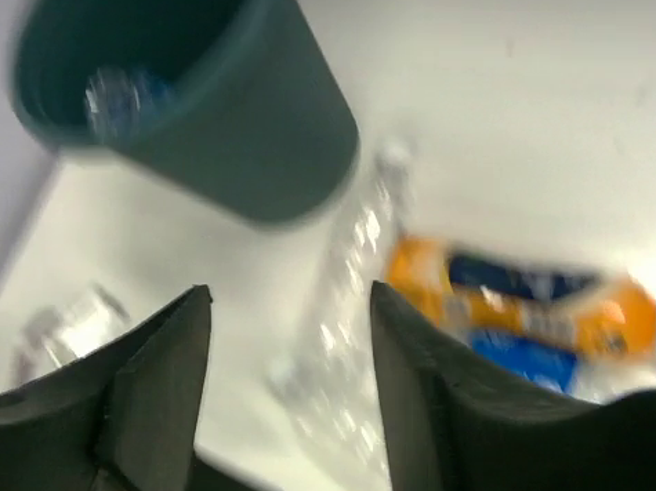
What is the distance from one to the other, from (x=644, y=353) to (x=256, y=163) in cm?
29.3

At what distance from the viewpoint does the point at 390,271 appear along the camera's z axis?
436 mm

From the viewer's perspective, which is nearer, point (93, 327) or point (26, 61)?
point (93, 327)

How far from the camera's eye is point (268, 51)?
1.057ft

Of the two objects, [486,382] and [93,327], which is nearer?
[486,382]

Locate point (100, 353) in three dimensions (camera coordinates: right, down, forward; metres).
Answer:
(-0.040, 0.019, 0.094)

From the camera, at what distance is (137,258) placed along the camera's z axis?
2.035ft

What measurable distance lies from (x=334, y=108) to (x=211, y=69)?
151 millimetres

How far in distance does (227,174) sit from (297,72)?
0.095 m

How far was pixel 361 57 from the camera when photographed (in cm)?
58.5

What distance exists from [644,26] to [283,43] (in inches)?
13.50

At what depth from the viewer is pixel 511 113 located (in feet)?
1.633

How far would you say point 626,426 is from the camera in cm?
3.7

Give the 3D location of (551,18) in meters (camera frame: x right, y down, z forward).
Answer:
(0.212, -0.215, 0.513)

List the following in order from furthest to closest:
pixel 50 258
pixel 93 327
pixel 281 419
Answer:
pixel 50 258
pixel 281 419
pixel 93 327

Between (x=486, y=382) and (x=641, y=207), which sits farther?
(x=641, y=207)

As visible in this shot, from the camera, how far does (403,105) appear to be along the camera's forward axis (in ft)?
1.789

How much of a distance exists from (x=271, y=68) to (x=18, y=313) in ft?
1.725

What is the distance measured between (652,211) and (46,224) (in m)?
0.683

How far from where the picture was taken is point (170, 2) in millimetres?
468

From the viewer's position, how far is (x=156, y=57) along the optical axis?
490mm

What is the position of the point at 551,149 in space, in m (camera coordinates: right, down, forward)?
(0.193, -0.083, 0.473)

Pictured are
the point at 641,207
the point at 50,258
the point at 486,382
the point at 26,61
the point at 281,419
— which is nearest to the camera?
the point at 486,382
